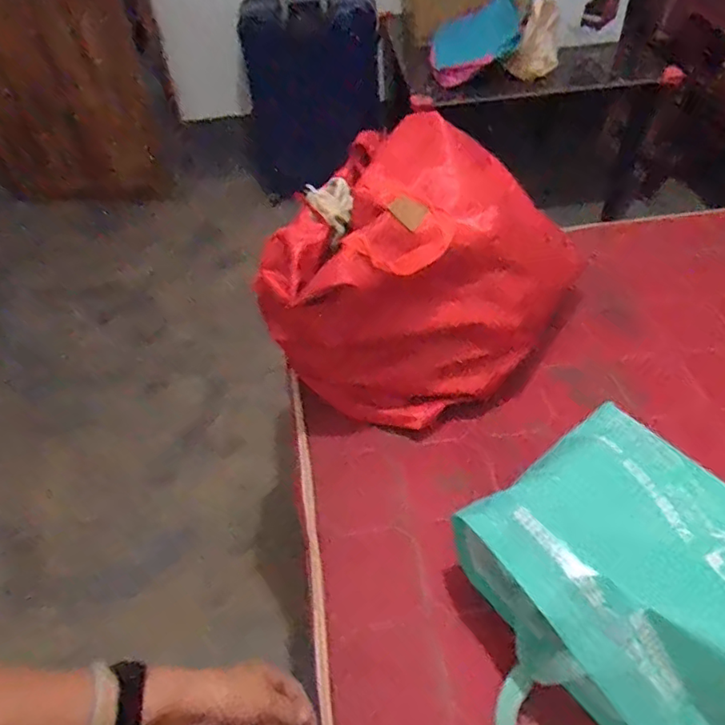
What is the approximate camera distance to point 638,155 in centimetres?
214.5

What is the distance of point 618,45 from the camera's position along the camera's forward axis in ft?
6.89

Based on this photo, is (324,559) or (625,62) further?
(625,62)

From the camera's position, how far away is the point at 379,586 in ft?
2.47

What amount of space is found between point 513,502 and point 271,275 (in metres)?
0.45

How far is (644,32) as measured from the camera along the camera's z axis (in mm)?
2115

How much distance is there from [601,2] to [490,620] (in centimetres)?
210.3

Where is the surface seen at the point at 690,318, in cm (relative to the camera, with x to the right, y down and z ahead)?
(58.3, -7.8, 103.4)

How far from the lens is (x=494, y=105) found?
191.0 cm

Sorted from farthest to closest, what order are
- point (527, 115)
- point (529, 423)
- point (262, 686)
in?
1. point (527, 115)
2. point (529, 423)
3. point (262, 686)

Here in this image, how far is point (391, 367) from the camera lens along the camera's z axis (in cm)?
87.7

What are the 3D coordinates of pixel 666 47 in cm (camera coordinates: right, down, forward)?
(112.2, -116.0, 214.3)

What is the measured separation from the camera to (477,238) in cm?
77.8

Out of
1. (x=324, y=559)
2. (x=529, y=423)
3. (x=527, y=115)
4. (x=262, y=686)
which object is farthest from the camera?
(x=527, y=115)

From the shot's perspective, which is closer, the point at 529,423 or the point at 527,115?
the point at 529,423

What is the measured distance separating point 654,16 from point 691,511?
212.9cm

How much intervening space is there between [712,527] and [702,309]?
0.57m

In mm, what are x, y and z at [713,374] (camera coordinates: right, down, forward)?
(587, 19, 972)

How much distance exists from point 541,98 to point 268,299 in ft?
5.12

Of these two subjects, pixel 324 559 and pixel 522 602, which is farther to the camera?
pixel 324 559

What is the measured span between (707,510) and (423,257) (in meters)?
0.43

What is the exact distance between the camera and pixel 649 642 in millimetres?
533

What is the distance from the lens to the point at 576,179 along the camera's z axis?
2241 mm
